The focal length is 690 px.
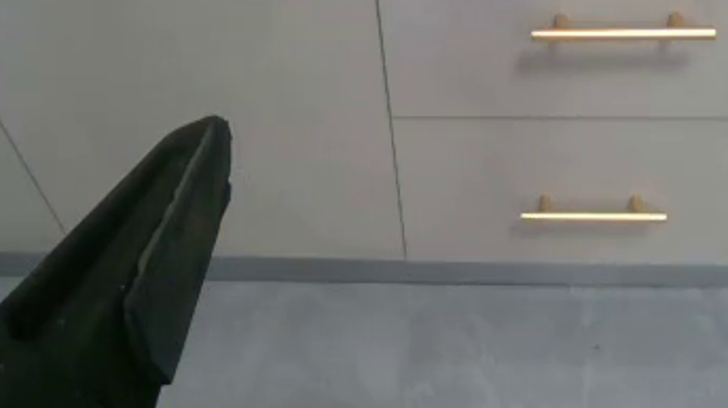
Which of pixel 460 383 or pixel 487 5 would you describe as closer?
pixel 487 5

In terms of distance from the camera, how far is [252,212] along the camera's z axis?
0.782m

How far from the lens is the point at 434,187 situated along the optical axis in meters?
0.709

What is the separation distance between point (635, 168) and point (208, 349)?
1.782 feet

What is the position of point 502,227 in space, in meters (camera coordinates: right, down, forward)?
(0.151, 0.025, 0.740)

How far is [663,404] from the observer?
746 mm

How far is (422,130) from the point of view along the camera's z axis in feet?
2.157

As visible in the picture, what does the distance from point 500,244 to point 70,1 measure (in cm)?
48.2

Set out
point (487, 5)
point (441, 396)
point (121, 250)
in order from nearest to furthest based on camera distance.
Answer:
point (121, 250), point (487, 5), point (441, 396)

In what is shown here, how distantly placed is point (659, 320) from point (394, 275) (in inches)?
12.88

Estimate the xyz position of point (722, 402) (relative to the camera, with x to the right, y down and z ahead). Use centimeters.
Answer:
(39.6, 22.1, 73.7)

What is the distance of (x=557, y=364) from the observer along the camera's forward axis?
79.1 centimetres

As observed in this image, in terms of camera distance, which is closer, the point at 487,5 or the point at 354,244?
the point at 487,5

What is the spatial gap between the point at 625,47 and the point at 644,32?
1.34 inches

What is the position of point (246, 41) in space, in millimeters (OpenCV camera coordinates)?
(-101, -144, 614)

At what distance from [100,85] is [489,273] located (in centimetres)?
48.8

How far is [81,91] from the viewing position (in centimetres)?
68.8

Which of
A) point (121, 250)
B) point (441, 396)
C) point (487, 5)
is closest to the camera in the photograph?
point (121, 250)

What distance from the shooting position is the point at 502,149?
65.9 centimetres

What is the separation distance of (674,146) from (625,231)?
0.410 ft

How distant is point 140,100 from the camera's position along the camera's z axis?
68.6 cm

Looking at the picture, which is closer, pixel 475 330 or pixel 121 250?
pixel 121 250

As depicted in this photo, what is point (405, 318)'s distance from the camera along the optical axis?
855mm
